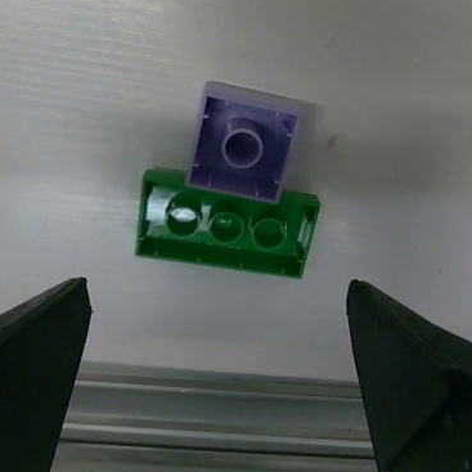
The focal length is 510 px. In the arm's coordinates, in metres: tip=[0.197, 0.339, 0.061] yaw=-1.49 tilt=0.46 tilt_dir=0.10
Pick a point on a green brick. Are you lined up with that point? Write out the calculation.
Green brick: pixel (225, 228)
Going straight down, the gripper lands at: (222, 237)
Offset right in the picture: about 0.001 m
Offset up in the picture: about 0.002 m
Picture right, in the arm's axes = (cos(yaw), sin(yaw)) = (cos(-1.49), sin(-1.49)) = (0.081, -0.997)
Picture up, in the arm's axes = (-sin(yaw), cos(yaw)) = (0.997, 0.081)
Move = offset right * picture right + offset up * picture up = 0.001 * (0.081, -0.997) + 0.002 * (0.997, 0.081) = (0.002, -0.001) m
Target = tip + move = (0.197, 0.339) + (0.002, -0.001) = (0.199, 0.338) m
Length of the move = sqrt(0.002^2 + (-0.001)^2) = 0.002 m
Lined up (within 0.02 m)? 0.002 < 0.02, so yes
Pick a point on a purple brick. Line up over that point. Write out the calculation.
Purple brick: pixel (245, 143)
Going straight down, the gripper lands at: (222, 237)
Offset right in the picture: about 0.008 m
Offset up in the picture: about 0.036 m
Picture right, in the arm's axes = (cos(yaw), sin(yaw)) = (cos(-1.49), sin(-1.49)) = (0.081, -0.997)
Picture up, in the arm's axes = (-sin(yaw), cos(yaw)) = (0.997, 0.081)
Move = offset right * picture right + offset up * picture up = 0.008 * (0.081, -0.997) + 0.036 * (0.997, 0.081) = (0.037, -0.005) m
Target = tip + move = (0.197, 0.339) + (0.037, -0.005) = (0.234, 0.334) m
Length of the move = sqrt(0.037^2 + (-0.005)^2) = 0.037 m
Lined up already (within 0.02 m)? 0.037 >= 0.02, so no
